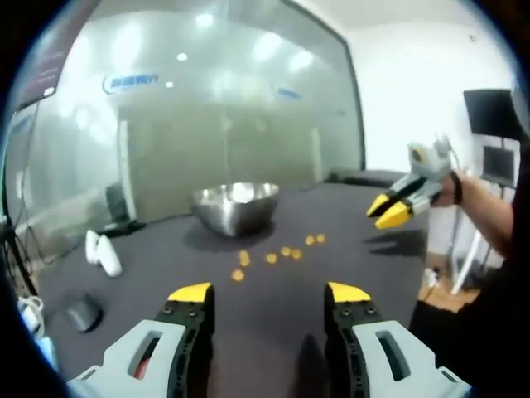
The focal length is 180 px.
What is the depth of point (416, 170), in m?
0.22
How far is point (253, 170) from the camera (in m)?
0.80
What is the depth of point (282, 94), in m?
0.81
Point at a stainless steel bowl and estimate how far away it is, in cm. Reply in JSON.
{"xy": [238, 209], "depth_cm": 28.6}
